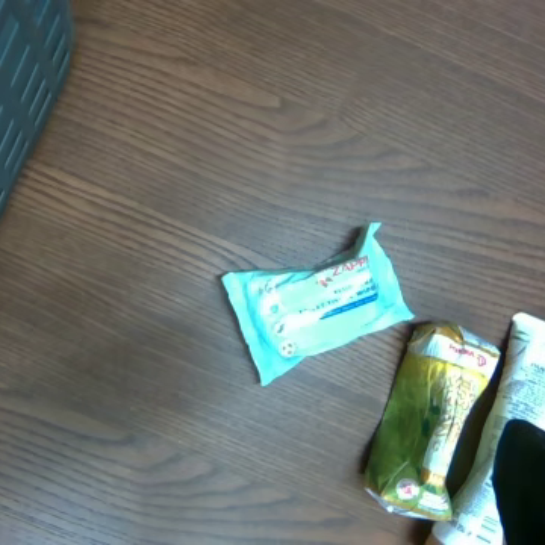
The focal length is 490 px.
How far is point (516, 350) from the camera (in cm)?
38.1
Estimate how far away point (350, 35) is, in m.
0.395
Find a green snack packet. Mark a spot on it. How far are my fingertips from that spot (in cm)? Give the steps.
Where the fingertips would meet: pixel (224, 447), depth ≈ 9.5 cm
Green snack packet: pixel (450, 361), depth ≈ 34.1 cm
Forward = object depth - fingertip depth = 34.1 - 9.5 = 24.6 cm
Right of the fingertips ≈ 15.5 cm
Down from the fingertips ≈ 2.7 cm
Total distance = sqrt(forward^2 + right^2 + down^2) = sqrt(24.6^2 + 15.5^2 + 2.7^2) = 29.2 cm
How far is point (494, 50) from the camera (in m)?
0.406
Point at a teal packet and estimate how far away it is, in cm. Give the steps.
Position in the image: (306, 311)
Edge pixels: (242, 331), (394, 273)
Size in the image = sqrt((394 - 242)^2 + (331 - 273)^2) = 163 px
Real size ≈ 12.3 cm
Distance from the camera = focal length * real size / size in the image = 490 * 12.3 / 163 = 37.0 cm
